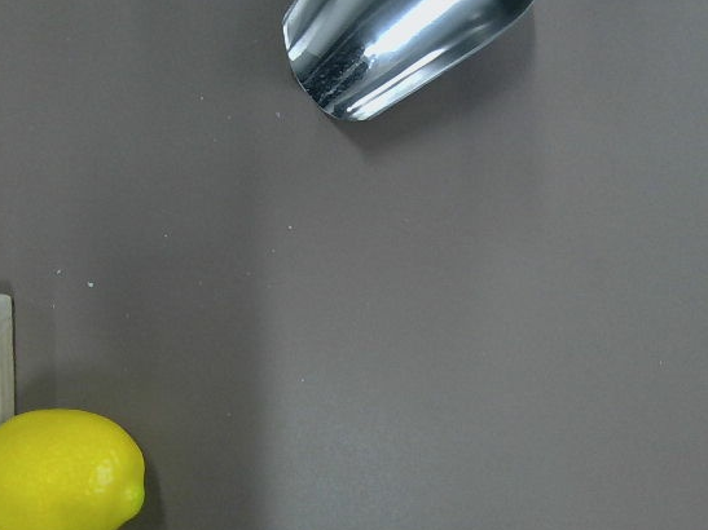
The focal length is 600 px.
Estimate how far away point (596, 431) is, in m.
0.338
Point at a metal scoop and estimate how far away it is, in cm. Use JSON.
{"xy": [385, 17], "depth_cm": 31.0}
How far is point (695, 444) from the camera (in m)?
0.337
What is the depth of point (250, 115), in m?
0.339
